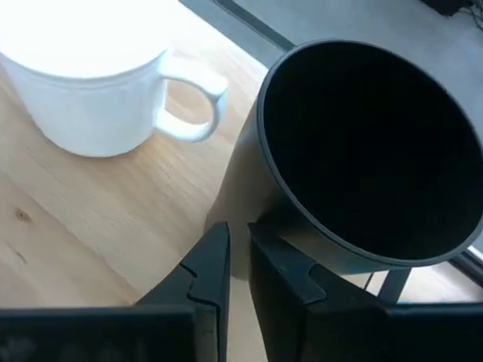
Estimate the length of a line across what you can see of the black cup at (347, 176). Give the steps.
True size: about 7.8 cm
Endpoints: (343, 42), (350, 273)
Size in the image = sqrt((350 - 343)^2 + (273 - 42)^2) = 231 px
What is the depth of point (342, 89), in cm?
12.9
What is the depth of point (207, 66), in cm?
26.1
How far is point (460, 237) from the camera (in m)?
0.096
